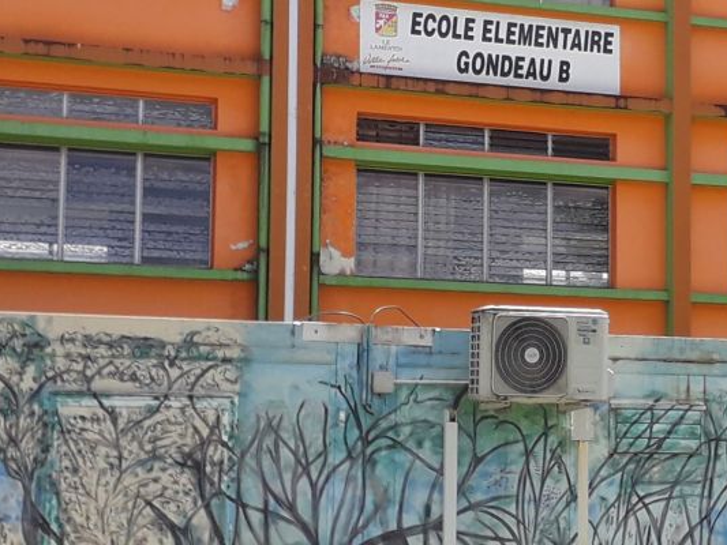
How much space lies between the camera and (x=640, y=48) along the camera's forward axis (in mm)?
17230

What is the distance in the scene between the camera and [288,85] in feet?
53.6

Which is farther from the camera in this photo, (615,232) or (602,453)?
(615,232)

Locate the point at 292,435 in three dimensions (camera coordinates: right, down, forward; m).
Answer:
(-0.36, 0.84, 11.75)

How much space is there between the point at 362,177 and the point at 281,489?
5387mm

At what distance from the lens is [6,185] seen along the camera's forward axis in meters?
16.1

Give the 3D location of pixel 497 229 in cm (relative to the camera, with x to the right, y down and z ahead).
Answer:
(100, -32, 1700)

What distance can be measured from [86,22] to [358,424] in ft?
17.9

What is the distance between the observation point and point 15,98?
16.2m

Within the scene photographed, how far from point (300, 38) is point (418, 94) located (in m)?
0.96

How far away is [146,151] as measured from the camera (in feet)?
53.7

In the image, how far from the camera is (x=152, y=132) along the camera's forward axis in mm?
16213

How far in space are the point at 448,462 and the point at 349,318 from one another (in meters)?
4.90

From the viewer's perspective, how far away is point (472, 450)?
11964mm

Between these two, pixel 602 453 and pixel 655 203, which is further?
pixel 655 203

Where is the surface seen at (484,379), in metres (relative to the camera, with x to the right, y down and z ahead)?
(0.63, 0.56, 11.84)

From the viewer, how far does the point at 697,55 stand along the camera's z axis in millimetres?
17393

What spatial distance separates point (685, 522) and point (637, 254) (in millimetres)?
5043

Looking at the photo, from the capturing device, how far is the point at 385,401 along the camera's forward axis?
11.9 meters

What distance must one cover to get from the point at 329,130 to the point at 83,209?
1.83 m
